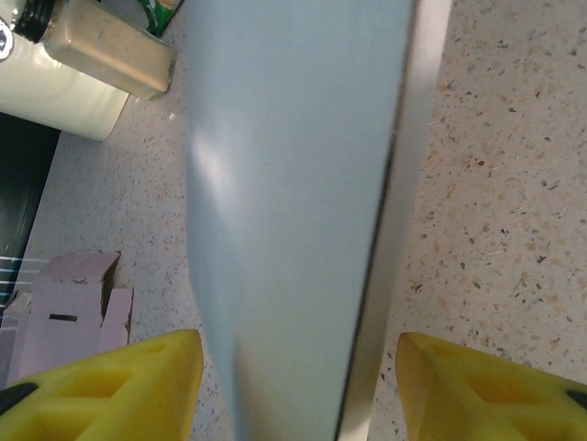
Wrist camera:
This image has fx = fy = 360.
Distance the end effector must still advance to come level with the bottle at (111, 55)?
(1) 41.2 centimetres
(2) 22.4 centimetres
2

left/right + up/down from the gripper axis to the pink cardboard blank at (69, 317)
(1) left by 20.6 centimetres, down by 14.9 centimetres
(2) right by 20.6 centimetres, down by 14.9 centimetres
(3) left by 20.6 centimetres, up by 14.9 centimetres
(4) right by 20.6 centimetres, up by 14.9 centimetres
1

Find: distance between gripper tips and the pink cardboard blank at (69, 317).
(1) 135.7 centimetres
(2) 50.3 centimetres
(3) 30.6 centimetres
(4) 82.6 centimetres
3

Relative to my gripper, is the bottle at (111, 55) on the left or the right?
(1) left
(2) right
1

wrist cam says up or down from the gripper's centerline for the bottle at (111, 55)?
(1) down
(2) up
2

